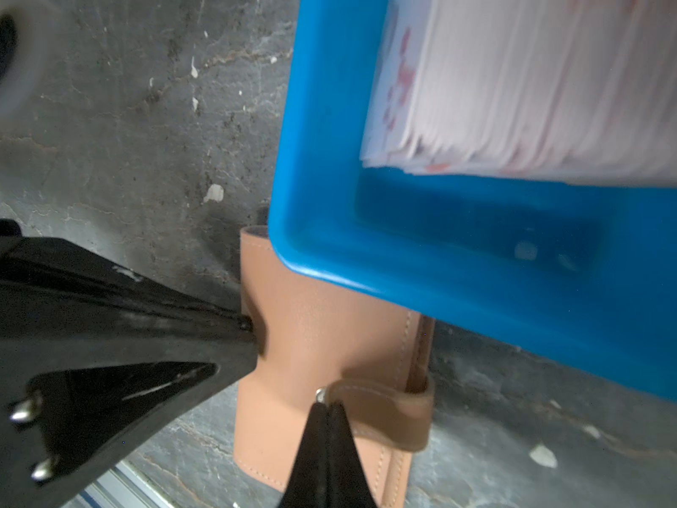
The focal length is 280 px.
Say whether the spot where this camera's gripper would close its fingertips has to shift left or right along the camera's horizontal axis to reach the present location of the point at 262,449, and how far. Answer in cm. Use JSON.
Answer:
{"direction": "left", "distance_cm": 3.0}

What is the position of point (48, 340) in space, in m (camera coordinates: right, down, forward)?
(-0.070, 0.019, 0.066)

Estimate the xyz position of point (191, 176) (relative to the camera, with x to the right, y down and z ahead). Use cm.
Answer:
(-7.0, -3.4, 13.3)

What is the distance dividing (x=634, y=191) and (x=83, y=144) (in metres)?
0.243

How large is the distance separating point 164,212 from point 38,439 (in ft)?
0.316

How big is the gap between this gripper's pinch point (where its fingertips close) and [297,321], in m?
0.032

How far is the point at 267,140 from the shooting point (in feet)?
0.378

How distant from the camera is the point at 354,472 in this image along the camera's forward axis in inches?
2.58

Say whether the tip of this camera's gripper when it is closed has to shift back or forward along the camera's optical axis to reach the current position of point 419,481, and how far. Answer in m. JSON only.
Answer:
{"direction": "forward", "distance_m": 0.019}

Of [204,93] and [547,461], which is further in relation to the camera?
[204,93]

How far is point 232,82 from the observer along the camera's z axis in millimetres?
117

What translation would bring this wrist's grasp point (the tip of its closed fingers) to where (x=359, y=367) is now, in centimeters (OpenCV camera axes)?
(0.9, -1.5, 0.1)

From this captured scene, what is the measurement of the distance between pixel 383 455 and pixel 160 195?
5.79 inches

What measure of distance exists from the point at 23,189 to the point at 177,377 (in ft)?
0.679

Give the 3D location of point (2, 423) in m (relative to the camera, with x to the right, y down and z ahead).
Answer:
(-0.081, 0.038, 0.066)

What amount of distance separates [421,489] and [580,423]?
62mm

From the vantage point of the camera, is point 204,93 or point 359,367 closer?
point 359,367

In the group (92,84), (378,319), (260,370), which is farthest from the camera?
(92,84)

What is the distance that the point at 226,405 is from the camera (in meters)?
0.148

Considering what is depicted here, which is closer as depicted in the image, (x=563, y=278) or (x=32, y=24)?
(x=563, y=278)

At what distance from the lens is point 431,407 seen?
0.307 feet

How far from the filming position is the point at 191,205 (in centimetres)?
13.6

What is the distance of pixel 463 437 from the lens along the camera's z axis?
0.344 ft

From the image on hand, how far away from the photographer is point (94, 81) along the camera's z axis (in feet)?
0.484

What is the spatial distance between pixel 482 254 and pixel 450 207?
1.7cm

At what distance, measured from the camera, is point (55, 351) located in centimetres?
6.7

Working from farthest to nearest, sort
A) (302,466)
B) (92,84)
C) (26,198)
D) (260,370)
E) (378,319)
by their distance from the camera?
(26,198) > (92,84) > (260,370) > (378,319) > (302,466)
